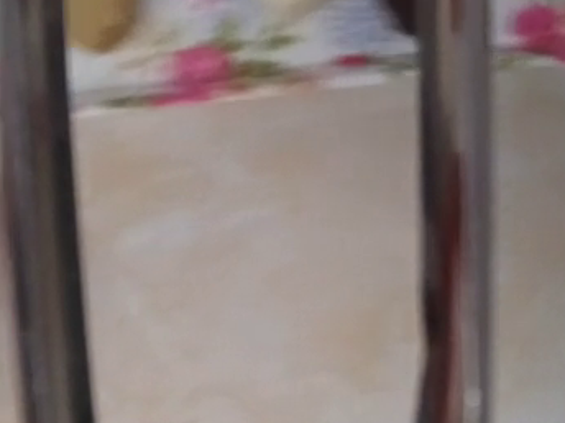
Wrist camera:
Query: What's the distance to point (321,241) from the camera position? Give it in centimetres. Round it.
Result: 23cm
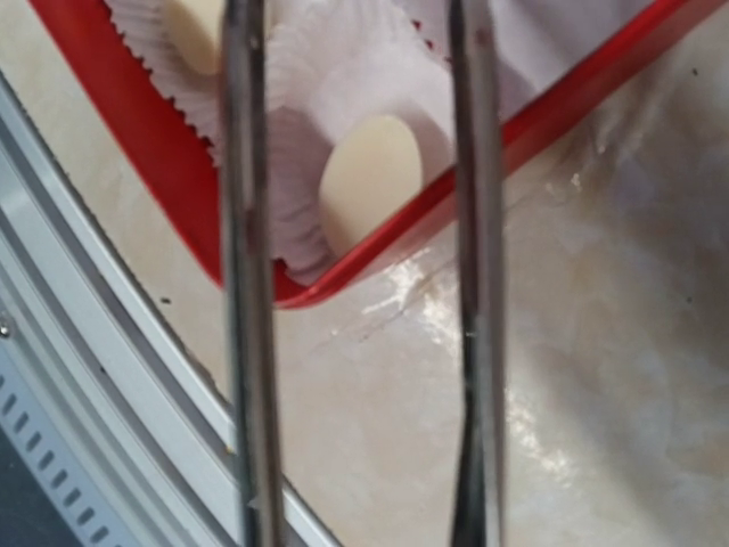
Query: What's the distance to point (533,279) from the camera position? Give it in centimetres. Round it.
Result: 16cm
